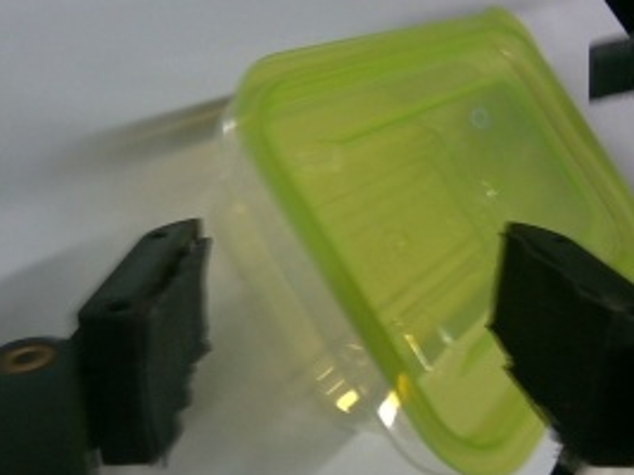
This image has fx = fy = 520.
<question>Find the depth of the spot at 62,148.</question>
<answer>13.7 cm.</answer>
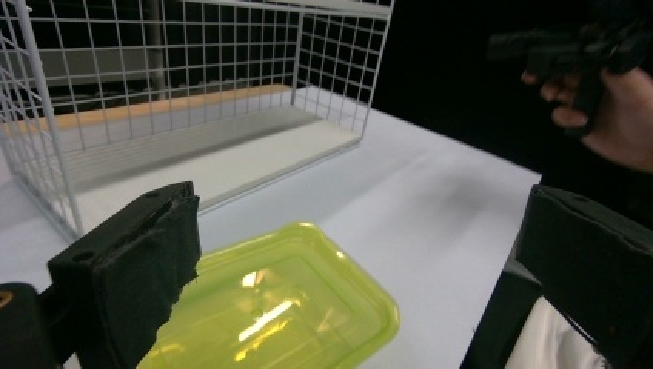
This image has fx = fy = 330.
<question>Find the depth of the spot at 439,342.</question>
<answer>24.5 cm.</answer>
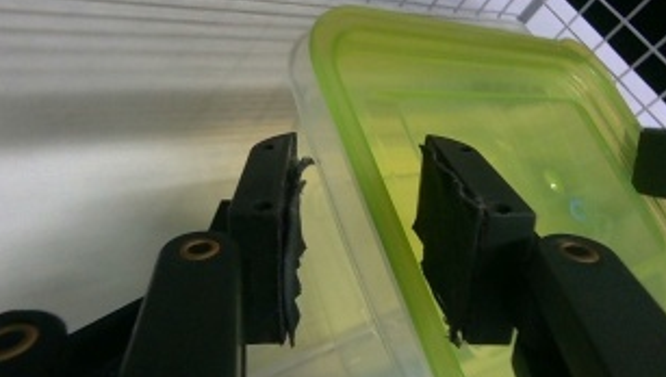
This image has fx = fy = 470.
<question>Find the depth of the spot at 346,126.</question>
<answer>10.1 cm.</answer>
